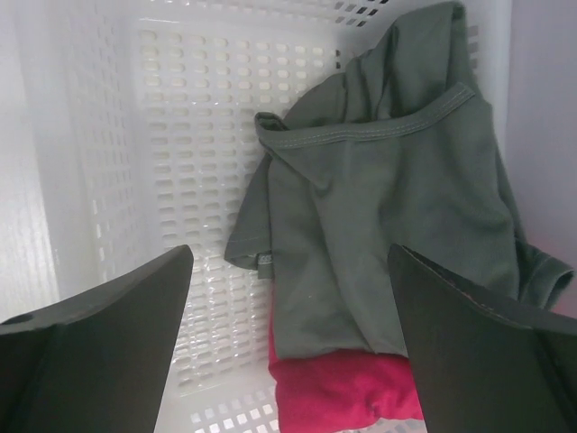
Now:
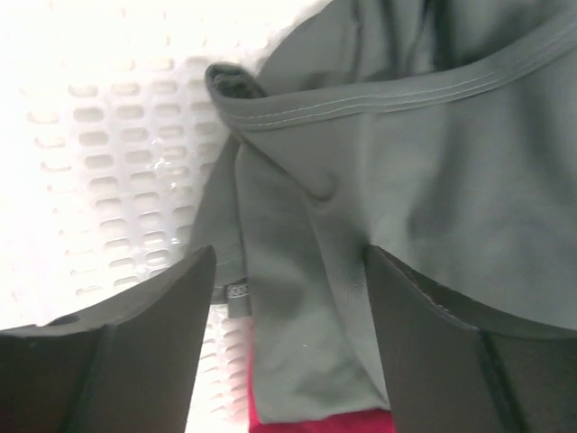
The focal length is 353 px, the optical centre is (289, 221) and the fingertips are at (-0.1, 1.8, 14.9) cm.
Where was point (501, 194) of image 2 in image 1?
[431, 191]
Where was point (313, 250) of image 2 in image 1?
[316, 229]
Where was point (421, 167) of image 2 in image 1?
[384, 175]
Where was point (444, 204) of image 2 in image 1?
[397, 198]
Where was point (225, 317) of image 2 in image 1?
[255, 279]
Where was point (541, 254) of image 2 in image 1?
[454, 226]
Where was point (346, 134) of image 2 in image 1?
[337, 153]
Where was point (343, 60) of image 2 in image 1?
[337, 111]
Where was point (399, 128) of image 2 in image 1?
[368, 151]
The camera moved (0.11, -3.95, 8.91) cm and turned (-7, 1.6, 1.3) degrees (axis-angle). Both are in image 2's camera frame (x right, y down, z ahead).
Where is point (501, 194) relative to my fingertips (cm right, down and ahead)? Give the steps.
Match in image 1: (431, 191)
Lens distortion: small
With the camera's turn undone = (431, 191) rotated by (7, -1.6, -1.3) degrees = (421, 144)
Shift in x = 421 − 501 = -80 px
Pixels from centre = 421 − 289 = 132 px
Depth = (focal length × move right − pixels from centre × move ahead) ÷ shift = (353 × 0.11 − 132 × 8.91) ÷ (-80) = (38.83 − 1176.12) ÷ (-80) = -1137.29 ÷ (-80) = 14.2 cm
Right of the camera = (x − centre x) × depth ÷ focal length = (501 − 289) × 14.2 ÷ 353 = 8.5 cm
Down from the camera = (y − centre y) × depth ÷ focal length = (194 − 221) × 14.2 ÷ 353 = -1.1 cm
From the fingertips = (right, down, depth) − fingertips = (8.5, -1.1, 14.2) − (-0.1, 1.8, 14.9) = (8.6, -2.9, -0.7) cm
Would closing now pinch that exact spot? no
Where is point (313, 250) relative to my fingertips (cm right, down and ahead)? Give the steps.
Match in image 1: (316, 229)
Lens distortion: small
With the camera's turn undone = (316, 229) rotated by (7, -1.6, -1.3) degrees = (306, 185)
Shift in y = 185 − 250 = -65 px
Pixels from centre = 185 − 221 = -36 px
Depth = (focal length × move down − pixels from centre × move ahead) ÷ shift = (353 × (-3.95) − (-36) × 8.91) ÷ (-65) = (-1394.35 − (-320.76)) ÷ (-65) = -1073.59 ÷ (-65) = 16.5 cm
Right of the camera = (x − centre x) × depth ÷ focal length = (313 − 289) × 16.5 ÷ 353 = 1.1 cm
Down from the camera = (y − centre y) × depth ÷ focal length = (250 − 221) × 16.5 ÷ 353 = 1.4 cm
From the fingertips = (right, down, depth) − fingertips = (1.1, 1.4, 16.5) − (-0.1, 1.8, 14.9) = (1.2, -0.4, 1.6) cm
Would closing now pinch that exact spot? maybe
